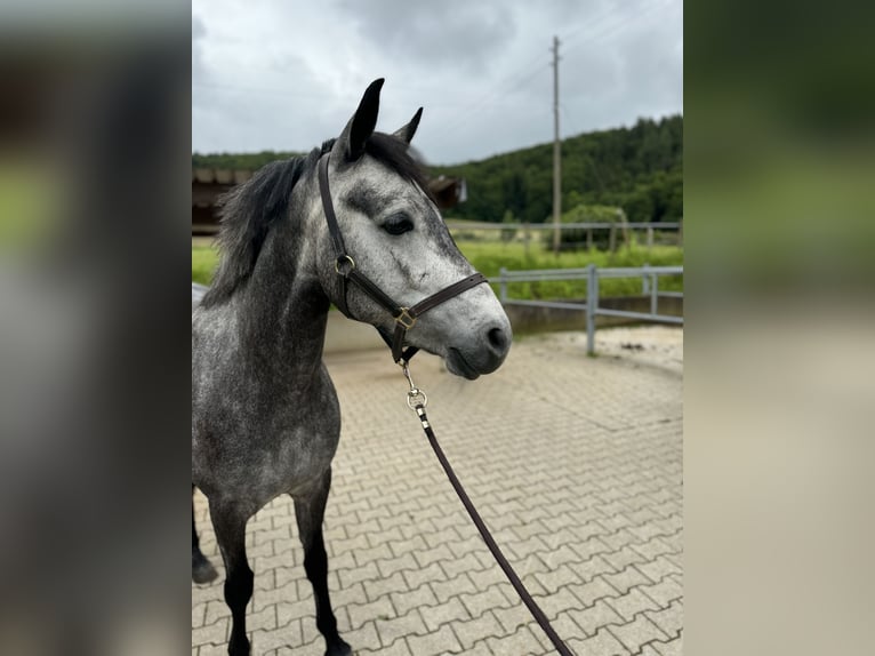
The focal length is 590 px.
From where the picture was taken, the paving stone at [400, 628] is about 209.7 cm away.
